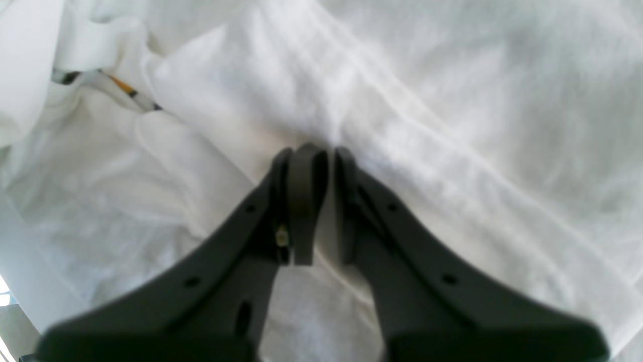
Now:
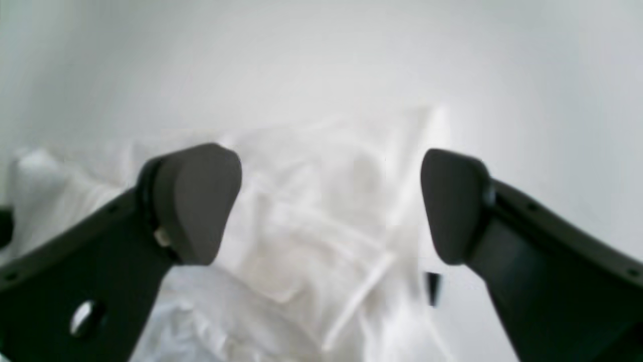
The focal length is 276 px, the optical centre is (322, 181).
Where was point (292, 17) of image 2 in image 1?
out of view
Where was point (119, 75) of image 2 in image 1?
out of view
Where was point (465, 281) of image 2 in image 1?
out of view
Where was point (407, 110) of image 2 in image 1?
out of view
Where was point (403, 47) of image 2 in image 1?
out of view
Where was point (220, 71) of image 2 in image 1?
out of view
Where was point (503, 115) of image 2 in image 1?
out of view
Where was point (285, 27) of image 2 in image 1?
out of view
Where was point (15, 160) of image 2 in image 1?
out of view
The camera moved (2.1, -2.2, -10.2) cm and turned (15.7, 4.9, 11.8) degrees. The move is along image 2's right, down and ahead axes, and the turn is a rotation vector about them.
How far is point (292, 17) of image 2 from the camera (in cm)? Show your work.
Match in image 1: out of view, so can't triangulate
Estimated depth ~ 27.3 cm
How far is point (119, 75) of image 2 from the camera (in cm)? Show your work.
Match in image 1: out of view, so can't triangulate
Estimated depth ~ 31.6 cm
